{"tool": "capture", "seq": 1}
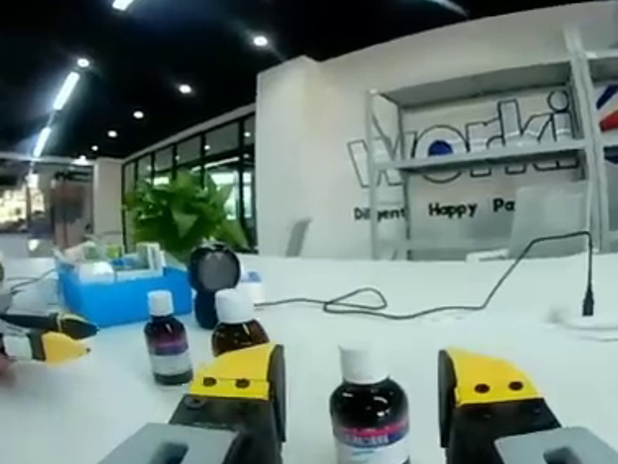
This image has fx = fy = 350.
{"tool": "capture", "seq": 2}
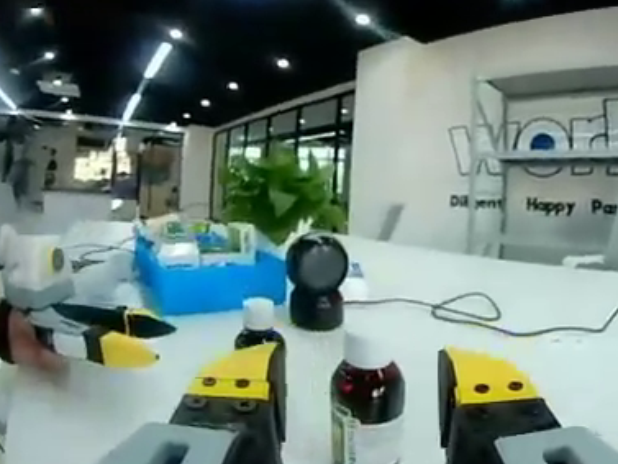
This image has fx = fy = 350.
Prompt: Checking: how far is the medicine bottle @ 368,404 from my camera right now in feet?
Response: The estimated depth of the medicine bottle @ 368,404 from the camera is 0.6 ft.

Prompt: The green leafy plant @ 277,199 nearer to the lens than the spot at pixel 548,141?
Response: yes

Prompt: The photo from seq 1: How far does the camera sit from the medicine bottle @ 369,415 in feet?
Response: Measured from the camera, the medicine bottle @ 369,415 is 0.6 ft away.

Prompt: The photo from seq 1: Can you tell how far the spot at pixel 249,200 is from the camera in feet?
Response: The distance between the camera and the spot at pixel 249,200 comes out to 15.2 ft.

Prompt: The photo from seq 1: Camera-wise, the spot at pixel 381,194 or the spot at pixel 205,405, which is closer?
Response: For the spot at pixel 381,194 versus the spot at pixel 205,405, closer to the camera is the spot at pixel 205,405.

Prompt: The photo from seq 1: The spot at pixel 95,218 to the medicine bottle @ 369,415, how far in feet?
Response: A string stretched from the spot at pixel 95,218 to the medicine bottle @ 369,415 would measure 23.1 ft.

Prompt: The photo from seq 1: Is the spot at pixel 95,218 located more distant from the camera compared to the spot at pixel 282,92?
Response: yes

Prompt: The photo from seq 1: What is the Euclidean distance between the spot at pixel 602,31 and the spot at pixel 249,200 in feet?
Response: Straight-line distance, the spot at pixel 602,31 to the spot at pixel 249,200: 14.4 ft.

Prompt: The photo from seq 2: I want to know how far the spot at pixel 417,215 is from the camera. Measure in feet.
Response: The estimated depth of the spot at pixel 417,215 from the camera is 10.4 ft.

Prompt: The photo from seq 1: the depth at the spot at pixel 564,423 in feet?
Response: The distance between the camera and the spot at pixel 564,423 comes out to 0.6 ft.

